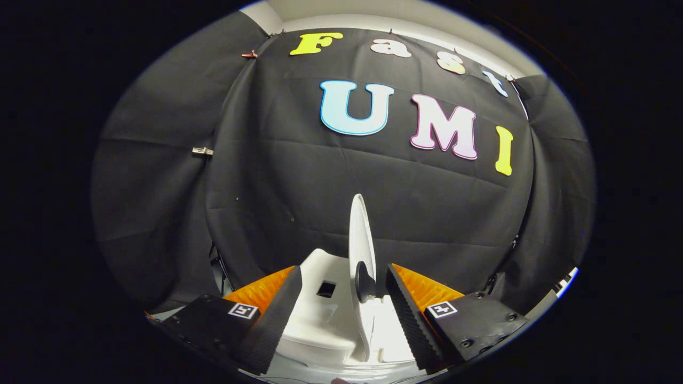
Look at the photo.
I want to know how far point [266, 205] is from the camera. 71.3 cm
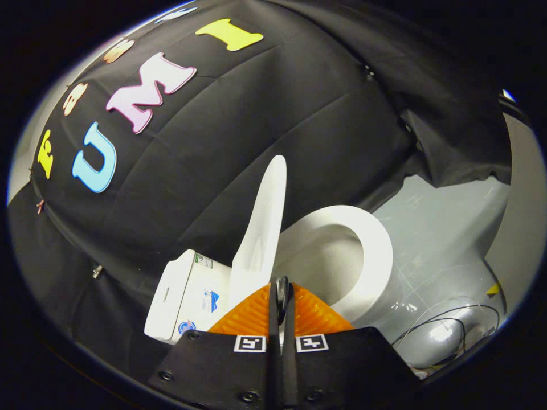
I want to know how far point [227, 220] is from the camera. 77.6 cm
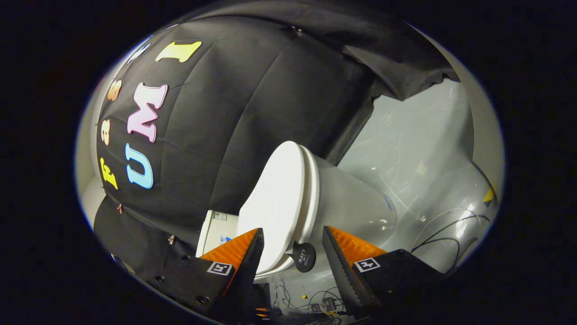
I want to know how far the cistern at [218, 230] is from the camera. 47.2 cm
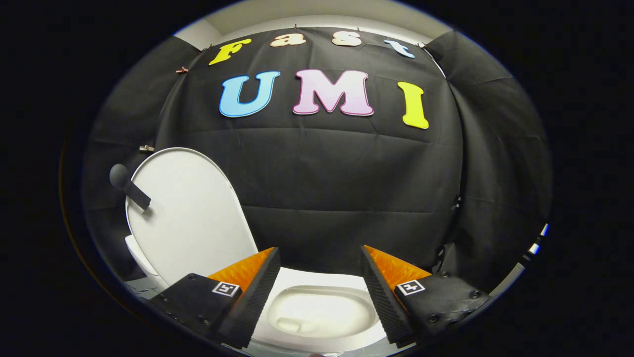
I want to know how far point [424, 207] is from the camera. 69.5 cm
